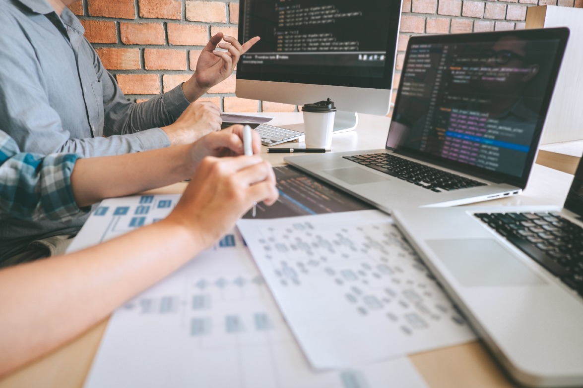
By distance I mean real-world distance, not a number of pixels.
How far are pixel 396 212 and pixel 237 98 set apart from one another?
1.50 m

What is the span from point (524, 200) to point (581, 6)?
2.39 metres

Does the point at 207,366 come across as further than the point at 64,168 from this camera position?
No

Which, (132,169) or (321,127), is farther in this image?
(321,127)

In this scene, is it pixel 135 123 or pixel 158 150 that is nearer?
pixel 158 150

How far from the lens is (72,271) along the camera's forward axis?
0.34 meters

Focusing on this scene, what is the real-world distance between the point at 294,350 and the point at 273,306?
2.2 inches

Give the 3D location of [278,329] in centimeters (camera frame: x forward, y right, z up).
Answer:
(30, -1, -11)

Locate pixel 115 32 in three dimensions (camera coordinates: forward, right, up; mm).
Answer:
(1532, -716, 657)

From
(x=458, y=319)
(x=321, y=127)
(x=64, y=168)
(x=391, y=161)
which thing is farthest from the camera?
(x=321, y=127)

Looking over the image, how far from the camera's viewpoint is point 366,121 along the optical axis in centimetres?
144

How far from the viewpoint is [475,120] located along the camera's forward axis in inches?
27.0

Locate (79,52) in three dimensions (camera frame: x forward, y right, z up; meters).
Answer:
(1.03, -0.58, 0.39)

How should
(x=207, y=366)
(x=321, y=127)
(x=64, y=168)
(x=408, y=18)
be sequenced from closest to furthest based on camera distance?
(x=207, y=366), (x=64, y=168), (x=321, y=127), (x=408, y=18)

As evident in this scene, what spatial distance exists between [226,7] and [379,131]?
94 cm

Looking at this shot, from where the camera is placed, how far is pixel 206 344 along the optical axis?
284 millimetres

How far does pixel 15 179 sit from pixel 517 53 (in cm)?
83

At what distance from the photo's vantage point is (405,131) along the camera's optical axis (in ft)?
2.70

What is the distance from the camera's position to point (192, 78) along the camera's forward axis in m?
1.24

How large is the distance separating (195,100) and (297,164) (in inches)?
25.9

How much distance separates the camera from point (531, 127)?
0.61m

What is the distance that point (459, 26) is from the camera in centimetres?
210

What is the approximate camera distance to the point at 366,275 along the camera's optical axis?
37 centimetres
